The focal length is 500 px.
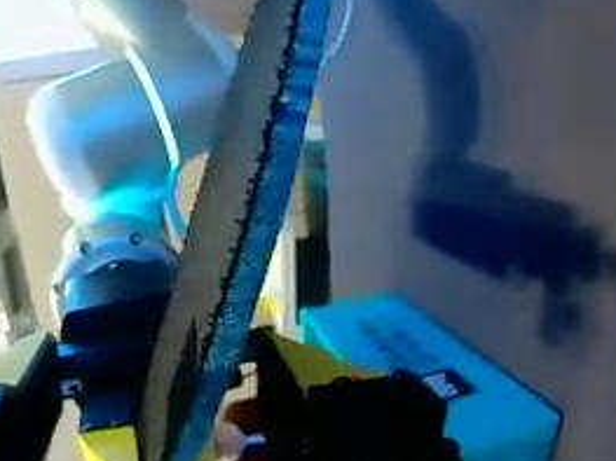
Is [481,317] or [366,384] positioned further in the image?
[481,317]

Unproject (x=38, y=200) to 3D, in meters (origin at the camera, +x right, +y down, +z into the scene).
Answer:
(-1.275, -0.122, 2.116)

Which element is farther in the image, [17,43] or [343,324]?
[17,43]

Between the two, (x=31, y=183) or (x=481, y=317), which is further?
(x=31, y=183)

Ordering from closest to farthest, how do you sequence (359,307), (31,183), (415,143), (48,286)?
(415,143)
(359,307)
(31,183)
(48,286)

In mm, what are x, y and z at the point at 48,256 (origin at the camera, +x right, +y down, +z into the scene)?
(-1295, 162, 2264)

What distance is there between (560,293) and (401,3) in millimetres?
378

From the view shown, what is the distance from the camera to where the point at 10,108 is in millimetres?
1900

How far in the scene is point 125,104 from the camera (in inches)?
13.62

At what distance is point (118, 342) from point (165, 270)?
78mm

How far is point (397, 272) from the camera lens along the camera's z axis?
27.52 inches

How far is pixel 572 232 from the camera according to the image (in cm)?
35.4

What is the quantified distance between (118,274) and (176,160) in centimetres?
13.1

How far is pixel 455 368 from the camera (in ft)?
1.558

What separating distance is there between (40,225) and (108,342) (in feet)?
7.574

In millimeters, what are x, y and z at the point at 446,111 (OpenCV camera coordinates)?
(155, -121, 516)

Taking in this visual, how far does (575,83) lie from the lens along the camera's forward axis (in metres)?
0.322

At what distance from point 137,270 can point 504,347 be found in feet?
1.175

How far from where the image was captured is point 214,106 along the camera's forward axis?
38.0 cm

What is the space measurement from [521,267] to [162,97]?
1.130ft

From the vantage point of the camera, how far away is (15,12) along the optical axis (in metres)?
1.518

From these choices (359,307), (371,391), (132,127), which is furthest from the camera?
(359,307)

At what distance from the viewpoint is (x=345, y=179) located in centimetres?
86.0
